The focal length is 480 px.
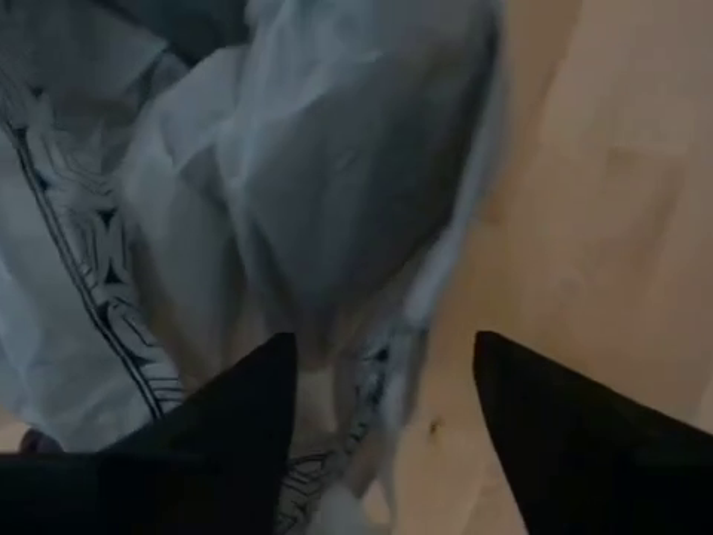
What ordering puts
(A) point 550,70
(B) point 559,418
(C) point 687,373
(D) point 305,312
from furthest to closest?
1. (A) point 550,70
2. (C) point 687,373
3. (D) point 305,312
4. (B) point 559,418

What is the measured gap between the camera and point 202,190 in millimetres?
89

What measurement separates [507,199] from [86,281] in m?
0.27

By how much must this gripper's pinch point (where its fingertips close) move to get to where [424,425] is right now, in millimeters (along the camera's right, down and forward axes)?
(35, 80, 195)

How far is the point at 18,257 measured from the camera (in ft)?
0.27

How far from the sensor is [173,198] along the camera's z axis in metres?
0.09

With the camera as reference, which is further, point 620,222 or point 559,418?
point 620,222

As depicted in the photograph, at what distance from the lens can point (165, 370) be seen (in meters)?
0.09

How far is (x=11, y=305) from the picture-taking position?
0.08 m

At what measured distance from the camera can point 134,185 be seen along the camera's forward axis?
0.300 feet

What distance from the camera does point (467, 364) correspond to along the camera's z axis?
302mm

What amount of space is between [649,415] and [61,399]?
0.317 ft

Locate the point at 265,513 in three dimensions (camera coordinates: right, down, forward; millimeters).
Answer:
(-15, 41, 79)

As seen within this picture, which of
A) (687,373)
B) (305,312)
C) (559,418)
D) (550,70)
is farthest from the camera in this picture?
(550,70)

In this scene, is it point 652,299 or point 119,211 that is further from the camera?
point 652,299

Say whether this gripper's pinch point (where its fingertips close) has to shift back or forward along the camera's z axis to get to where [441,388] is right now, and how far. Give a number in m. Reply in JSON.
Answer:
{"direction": "forward", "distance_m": 0.195}

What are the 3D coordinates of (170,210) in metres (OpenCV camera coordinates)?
(-0.035, -0.011, 0.089)

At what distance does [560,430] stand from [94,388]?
0.08 m

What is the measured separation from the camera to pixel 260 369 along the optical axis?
0.277ft

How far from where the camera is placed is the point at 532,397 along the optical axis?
81mm

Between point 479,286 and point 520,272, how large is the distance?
0.087 feet

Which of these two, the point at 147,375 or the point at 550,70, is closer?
the point at 147,375

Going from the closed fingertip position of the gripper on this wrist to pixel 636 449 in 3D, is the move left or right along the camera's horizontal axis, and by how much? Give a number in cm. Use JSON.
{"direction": "right", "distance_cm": 2.7}

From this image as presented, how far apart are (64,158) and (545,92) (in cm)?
29.6

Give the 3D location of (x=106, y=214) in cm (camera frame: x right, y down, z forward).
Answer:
(-4.8, -1.0, 9.1)

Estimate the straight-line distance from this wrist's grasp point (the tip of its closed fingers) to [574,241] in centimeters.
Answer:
22.2

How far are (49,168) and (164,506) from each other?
74mm
